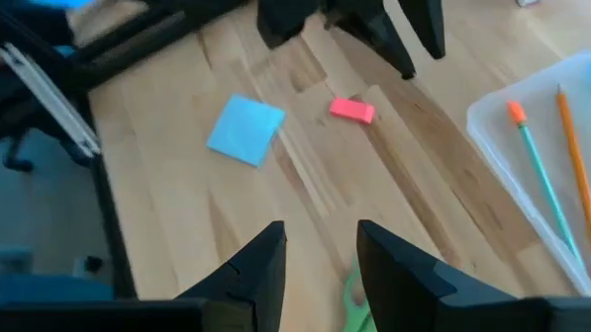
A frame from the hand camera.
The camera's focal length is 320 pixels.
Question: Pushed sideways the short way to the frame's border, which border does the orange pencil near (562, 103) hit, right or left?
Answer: right

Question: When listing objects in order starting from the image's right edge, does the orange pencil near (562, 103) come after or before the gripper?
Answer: before

